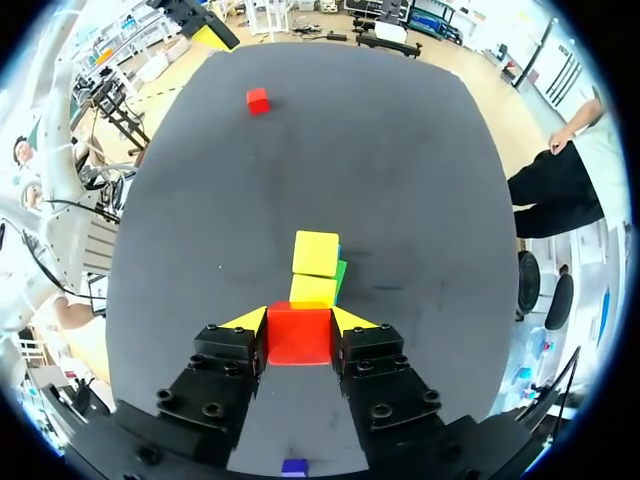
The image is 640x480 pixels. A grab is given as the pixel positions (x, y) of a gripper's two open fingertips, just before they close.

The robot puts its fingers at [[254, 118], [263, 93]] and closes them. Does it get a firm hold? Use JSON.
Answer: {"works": true}

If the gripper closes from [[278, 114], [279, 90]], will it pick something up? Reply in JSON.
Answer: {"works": false, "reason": "misses"}

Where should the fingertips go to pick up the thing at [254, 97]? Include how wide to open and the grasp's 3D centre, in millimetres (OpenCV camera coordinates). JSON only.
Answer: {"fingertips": [[244, 108], [275, 101]], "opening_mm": 52, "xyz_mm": [-74, -206, 289]}

